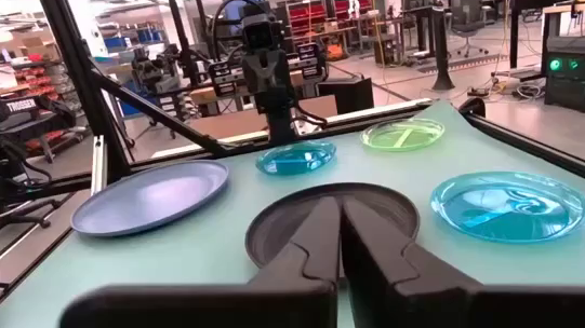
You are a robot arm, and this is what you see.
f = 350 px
Using depth, how far is point column 509, row 84 from point column 21, row 69?
~17.7 ft
Locate a black plate with one point.
column 283, row 217
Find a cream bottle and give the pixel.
I can't find the cream bottle in this picture.
I'd like to know which is nearer the camera: point column 50, row 295 or point column 13, row 79.
Point column 50, row 295
